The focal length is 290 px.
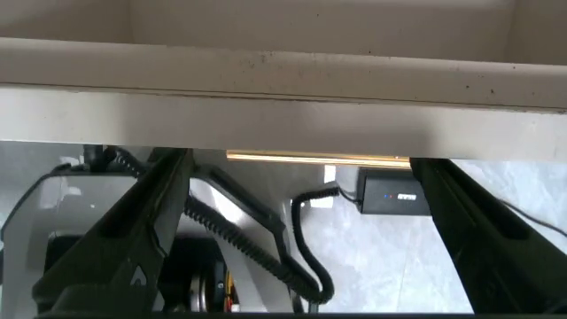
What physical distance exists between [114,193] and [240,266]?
220mm

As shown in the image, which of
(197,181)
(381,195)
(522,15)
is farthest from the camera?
(381,195)

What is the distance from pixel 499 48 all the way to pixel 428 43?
0.216ft

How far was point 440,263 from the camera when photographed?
0.778 m

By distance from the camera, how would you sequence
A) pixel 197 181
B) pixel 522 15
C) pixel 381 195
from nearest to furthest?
pixel 522 15 < pixel 197 181 < pixel 381 195

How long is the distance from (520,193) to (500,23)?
66.5 cm

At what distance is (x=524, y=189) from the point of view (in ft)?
2.390

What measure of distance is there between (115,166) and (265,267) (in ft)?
0.925

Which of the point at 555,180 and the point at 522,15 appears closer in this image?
the point at 522,15

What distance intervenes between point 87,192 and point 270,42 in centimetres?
36.5

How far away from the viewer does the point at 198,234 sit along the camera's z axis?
45.3 centimetres

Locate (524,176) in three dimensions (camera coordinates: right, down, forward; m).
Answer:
(0.608, 0.045, 0.718)

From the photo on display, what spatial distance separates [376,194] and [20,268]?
0.677 meters

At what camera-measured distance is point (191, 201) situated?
16.76 inches

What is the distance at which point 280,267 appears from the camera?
18.69 inches

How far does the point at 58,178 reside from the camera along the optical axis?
423mm

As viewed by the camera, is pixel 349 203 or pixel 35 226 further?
pixel 349 203

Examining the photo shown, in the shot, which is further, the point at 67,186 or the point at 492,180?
the point at 492,180

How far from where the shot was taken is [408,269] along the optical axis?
0.784 m

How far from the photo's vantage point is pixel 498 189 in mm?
723

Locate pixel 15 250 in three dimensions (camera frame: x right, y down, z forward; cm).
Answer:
(-41.9, 14.5, 45.7)

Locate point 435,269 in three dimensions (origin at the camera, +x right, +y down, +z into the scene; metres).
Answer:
(0.419, 0.302, 0.784)

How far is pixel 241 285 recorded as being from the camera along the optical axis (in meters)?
0.478
